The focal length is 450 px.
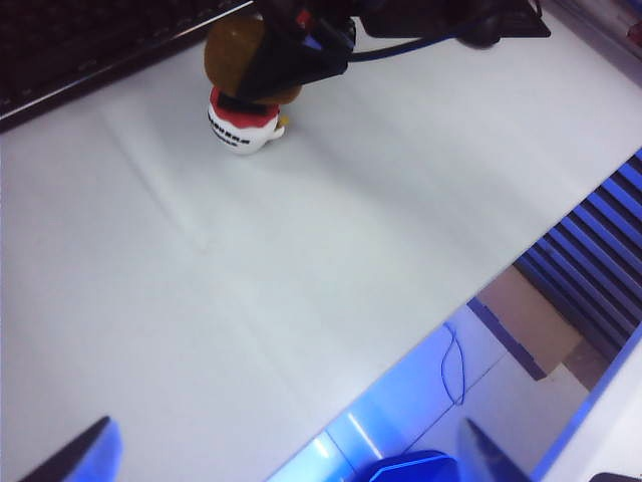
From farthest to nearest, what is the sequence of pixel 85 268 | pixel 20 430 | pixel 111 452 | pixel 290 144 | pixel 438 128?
pixel 438 128
pixel 290 144
pixel 85 268
pixel 20 430
pixel 111 452

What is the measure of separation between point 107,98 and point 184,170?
0.309 ft

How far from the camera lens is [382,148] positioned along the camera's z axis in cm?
41.7

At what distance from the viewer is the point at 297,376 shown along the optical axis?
0.976 feet

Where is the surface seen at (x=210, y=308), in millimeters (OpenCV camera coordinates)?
(-81, 45, 308)

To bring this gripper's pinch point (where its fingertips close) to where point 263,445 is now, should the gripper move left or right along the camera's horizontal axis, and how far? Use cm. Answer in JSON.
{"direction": "left", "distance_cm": 3.0}

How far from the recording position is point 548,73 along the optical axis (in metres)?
0.530

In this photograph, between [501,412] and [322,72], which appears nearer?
[322,72]

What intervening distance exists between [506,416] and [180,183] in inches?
43.16

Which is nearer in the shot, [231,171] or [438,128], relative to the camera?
[231,171]

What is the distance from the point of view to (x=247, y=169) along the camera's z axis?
1.223 ft

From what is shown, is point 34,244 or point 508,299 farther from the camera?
point 508,299

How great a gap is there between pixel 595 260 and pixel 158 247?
3.553ft

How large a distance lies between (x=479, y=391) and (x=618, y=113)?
843mm

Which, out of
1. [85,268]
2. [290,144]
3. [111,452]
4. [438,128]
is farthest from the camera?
[438,128]

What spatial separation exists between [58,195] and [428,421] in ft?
3.328

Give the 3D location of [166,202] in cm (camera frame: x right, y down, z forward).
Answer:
(-12.2, -3.0, 34.1)

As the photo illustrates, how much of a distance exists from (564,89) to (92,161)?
493 mm

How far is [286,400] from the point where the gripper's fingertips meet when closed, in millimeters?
204

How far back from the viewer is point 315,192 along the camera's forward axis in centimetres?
37.5

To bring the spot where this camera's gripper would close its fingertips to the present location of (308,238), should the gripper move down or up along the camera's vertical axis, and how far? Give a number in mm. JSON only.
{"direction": "up", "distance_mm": 41}

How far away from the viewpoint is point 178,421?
27.0 cm

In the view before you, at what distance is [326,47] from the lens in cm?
25.6

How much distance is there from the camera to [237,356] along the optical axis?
296mm

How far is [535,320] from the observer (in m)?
1.247

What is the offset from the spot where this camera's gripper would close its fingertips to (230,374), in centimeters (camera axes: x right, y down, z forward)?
(-5.4, 4.6, 19.4)

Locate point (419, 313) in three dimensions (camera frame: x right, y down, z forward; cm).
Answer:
(6.7, 5.3, 33.9)
